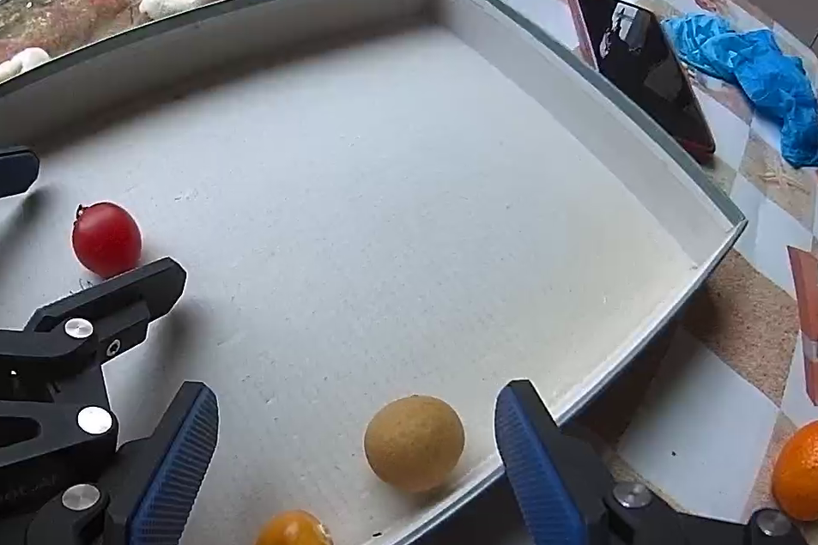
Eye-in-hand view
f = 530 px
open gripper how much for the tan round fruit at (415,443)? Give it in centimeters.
2.7 cm.
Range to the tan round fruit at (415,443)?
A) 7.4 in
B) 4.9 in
B
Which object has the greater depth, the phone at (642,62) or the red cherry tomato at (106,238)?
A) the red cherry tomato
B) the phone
B
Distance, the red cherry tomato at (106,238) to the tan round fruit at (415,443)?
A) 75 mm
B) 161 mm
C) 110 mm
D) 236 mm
C
